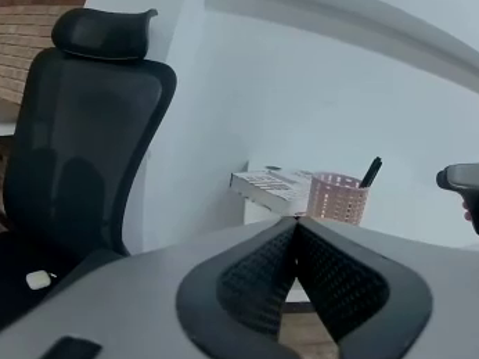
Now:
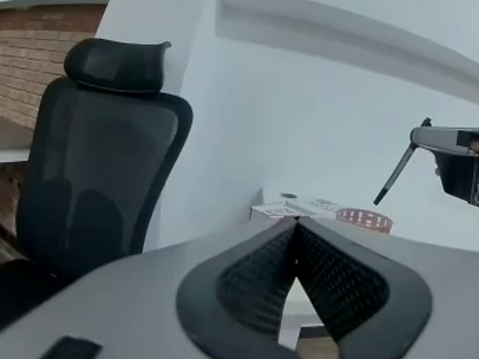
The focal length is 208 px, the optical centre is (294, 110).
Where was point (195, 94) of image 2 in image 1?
[181, 64]
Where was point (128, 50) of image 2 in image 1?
[114, 19]
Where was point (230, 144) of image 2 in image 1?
[217, 117]
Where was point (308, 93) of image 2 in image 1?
[296, 67]
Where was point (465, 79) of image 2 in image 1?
[458, 63]
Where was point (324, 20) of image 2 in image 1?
out of view
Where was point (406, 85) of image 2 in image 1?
[397, 64]
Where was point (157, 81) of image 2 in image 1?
[141, 48]
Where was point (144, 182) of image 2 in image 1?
[127, 148]
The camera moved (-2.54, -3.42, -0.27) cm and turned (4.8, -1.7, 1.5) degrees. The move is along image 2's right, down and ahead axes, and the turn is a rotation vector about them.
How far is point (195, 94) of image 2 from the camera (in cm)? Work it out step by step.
Same point in image 1: (181, 64)
Lens distortion: too large to triangulate
Depth ≈ 71.4 cm
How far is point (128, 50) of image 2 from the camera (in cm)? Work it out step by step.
Same point in image 1: (114, 19)
Lens distortion: too large to triangulate
Depth ≈ 49.3 cm
